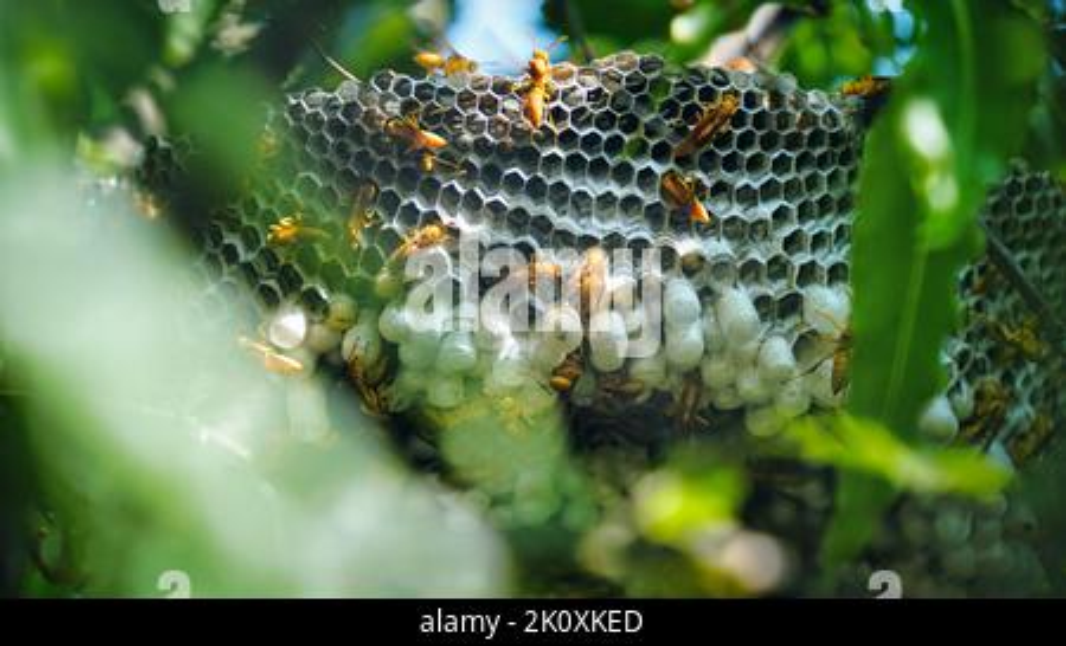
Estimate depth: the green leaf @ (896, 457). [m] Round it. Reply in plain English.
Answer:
In this image, the depth of the green leaf @ (896, 457) is roughly 0.34 m.
